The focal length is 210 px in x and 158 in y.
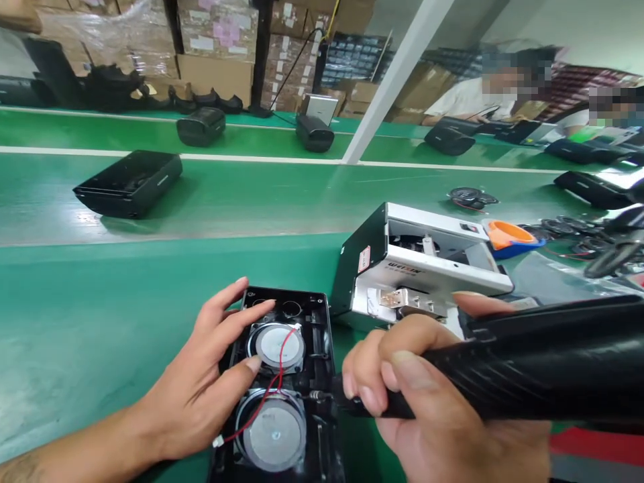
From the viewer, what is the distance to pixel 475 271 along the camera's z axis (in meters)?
0.247

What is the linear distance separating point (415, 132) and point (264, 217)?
2.033 meters

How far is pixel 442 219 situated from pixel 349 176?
444mm

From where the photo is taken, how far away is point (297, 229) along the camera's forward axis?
1.397ft

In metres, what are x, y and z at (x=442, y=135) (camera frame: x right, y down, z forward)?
(0.503, -0.614, 1.080)

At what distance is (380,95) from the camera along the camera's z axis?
586mm

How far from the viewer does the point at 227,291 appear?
20.9 cm

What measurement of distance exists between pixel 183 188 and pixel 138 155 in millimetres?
127

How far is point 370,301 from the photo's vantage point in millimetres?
258

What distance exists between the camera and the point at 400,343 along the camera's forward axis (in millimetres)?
133

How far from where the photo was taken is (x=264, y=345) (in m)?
0.208

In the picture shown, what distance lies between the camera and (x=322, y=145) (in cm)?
76.7

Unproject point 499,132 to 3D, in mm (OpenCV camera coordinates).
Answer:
(1080, -920, 1658)

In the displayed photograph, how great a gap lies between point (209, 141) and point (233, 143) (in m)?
0.182

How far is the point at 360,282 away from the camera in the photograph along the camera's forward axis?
0.272 metres

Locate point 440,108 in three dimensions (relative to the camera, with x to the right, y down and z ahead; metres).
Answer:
(0.766, -1.200, 1.674)
